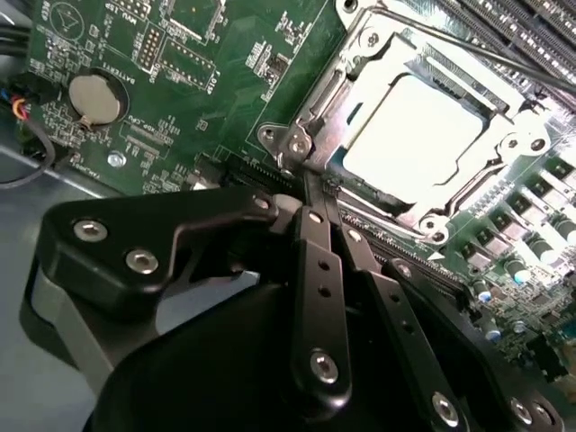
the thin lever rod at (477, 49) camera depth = 4.9 inches.
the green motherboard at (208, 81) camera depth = 5.4 inches.
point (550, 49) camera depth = 4.8 inches.
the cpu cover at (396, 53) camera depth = 4.8 inches.
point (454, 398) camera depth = 2.7 inches.
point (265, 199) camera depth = 4.5 inches.
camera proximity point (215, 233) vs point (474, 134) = Point (215, 233).
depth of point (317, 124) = 5.5 inches.
